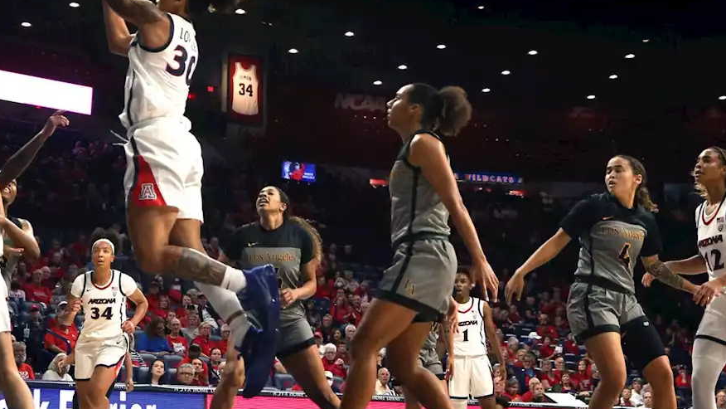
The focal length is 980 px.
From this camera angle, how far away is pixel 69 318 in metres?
8.80

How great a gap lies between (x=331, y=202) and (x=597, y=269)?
22066mm

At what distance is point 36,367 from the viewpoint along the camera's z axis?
41.7 feet

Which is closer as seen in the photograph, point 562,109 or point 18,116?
point 18,116

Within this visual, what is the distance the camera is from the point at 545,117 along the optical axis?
33684mm

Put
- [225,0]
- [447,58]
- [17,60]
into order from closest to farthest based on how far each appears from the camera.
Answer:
[225,0] → [17,60] → [447,58]

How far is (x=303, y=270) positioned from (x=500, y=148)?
26.8 m

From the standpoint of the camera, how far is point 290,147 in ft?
101

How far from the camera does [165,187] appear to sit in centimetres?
538

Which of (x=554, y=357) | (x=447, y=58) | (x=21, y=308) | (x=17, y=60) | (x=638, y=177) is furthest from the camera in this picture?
(x=447, y=58)

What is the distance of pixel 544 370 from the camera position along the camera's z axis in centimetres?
1853

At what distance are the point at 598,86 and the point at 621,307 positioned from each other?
2590cm

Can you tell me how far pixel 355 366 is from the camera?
5.38 metres

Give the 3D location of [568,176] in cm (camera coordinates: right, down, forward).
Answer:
(723, -100, 3459)

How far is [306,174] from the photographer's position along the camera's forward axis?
3039 cm

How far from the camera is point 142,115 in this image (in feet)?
18.1

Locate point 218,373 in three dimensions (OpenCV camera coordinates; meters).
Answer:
(-2.08, 2.43, 14.12)

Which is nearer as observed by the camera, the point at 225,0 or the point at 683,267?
the point at 225,0

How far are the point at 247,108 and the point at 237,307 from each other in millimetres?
22936

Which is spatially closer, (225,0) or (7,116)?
(225,0)

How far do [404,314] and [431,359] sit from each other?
5911 mm

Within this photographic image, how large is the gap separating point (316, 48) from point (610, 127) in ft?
35.7

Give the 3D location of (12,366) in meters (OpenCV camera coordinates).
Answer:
(-1.97, 0.91, 5.48)
